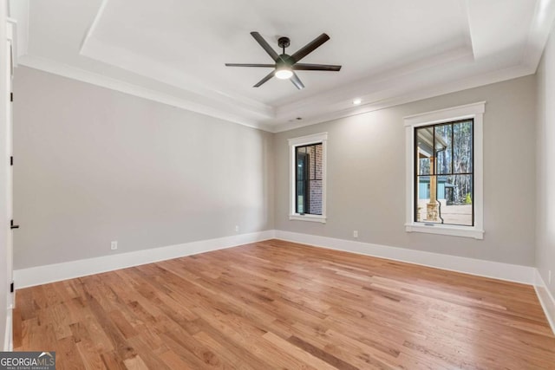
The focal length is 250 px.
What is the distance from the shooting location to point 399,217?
4270mm

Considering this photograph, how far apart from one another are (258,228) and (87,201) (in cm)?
340

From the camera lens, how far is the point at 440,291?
116 inches

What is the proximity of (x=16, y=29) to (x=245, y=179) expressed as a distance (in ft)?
13.0

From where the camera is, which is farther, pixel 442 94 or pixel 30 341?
pixel 442 94

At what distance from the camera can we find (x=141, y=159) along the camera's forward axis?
403cm

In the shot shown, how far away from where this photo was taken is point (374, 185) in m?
4.59

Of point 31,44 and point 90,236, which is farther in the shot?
point 90,236

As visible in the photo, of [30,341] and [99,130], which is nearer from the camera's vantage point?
[30,341]

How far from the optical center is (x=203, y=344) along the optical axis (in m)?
1.93

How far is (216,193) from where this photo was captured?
16.7ft

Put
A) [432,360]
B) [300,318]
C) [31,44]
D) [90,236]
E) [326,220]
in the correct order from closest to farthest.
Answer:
[432,360] → [300,318] → [31,44] → [90,236] → [326,220]

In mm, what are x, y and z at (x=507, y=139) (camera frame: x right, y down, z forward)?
(3055, -610, 3348)

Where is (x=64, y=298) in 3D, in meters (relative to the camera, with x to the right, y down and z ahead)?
(-2.28, 1.22, 2.71)

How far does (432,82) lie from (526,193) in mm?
1926

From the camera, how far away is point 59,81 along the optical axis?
3322mm

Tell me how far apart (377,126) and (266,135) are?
266 centimetres

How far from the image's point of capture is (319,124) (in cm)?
545

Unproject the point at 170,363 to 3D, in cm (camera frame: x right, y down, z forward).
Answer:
(-73, 121, 171)

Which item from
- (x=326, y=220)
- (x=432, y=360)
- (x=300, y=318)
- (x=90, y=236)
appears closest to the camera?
(x=432, y=360)

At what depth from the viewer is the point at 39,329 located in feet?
6.86

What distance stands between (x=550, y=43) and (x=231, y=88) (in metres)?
4.05

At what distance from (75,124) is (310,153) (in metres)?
4.33
